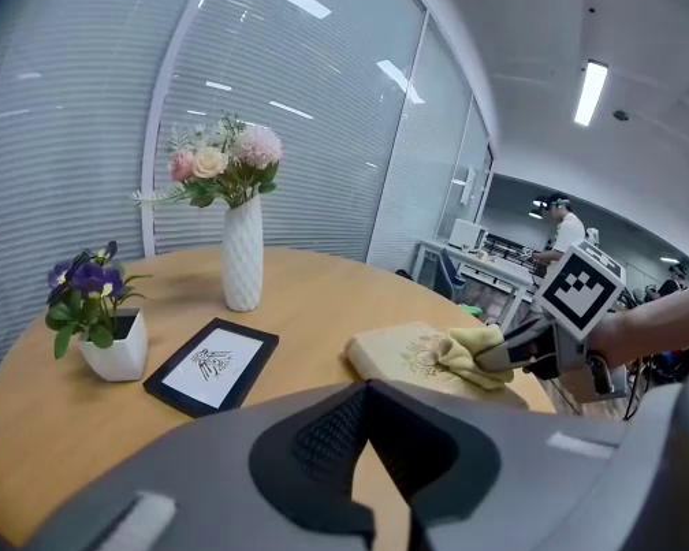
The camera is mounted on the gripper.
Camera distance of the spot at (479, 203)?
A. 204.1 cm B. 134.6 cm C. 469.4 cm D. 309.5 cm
D
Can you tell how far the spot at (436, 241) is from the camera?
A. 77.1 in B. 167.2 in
A
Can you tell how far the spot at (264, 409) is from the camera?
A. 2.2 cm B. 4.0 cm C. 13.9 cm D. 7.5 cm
D
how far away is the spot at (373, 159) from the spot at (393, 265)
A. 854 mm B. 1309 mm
A
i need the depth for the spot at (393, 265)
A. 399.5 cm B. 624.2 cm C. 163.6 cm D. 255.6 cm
C
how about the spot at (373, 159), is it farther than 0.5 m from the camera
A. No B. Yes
B
